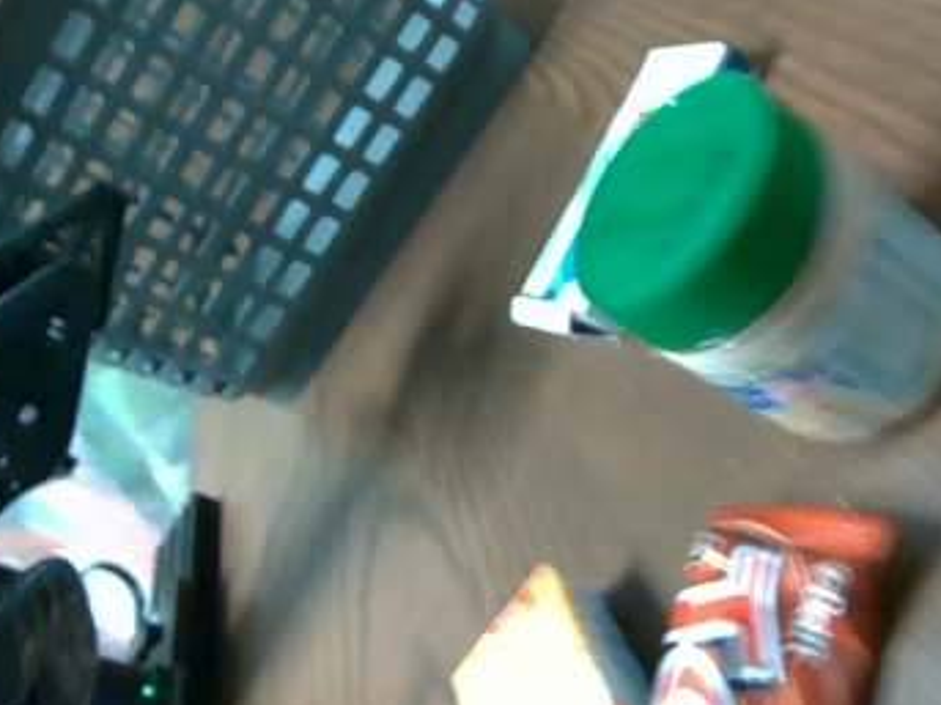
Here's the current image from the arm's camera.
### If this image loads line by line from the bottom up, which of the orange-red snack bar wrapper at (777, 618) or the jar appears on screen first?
The orange-red snack bar wrapper.

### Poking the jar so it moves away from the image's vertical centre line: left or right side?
Left.

